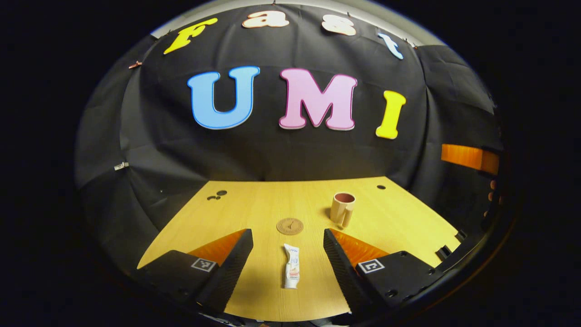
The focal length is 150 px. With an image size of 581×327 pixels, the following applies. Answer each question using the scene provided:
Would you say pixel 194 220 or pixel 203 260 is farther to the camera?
pixel 194 220

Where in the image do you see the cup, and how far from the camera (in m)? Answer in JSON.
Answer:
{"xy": [342, 209], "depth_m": 0.439}

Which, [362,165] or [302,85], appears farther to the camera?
[362,165]

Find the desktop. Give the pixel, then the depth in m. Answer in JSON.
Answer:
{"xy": [254, 213], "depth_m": 0.499}

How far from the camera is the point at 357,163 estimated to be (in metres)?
0.728

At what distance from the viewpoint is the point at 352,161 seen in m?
0.720

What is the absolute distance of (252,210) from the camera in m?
0.520

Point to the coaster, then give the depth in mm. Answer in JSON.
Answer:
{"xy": [290, 225], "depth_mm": 442}

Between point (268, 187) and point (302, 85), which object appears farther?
point (268, 187)

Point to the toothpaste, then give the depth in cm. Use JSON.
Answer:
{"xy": [291, 271], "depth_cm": 24.9}

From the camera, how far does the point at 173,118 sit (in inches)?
19.21

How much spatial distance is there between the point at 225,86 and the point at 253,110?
18.5 centimetres

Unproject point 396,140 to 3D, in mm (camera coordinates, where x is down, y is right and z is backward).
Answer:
(-175, 626, -677)

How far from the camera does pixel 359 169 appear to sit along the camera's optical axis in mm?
746

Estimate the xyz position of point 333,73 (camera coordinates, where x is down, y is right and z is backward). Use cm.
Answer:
(-46.9, 19.0, -50.1)

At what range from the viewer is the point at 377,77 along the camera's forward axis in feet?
1.672

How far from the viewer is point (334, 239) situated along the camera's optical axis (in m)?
0.115

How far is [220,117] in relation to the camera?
53.9 cm

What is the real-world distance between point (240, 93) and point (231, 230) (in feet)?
1.917

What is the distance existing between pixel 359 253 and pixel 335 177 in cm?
69.4

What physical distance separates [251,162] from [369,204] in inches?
23.12
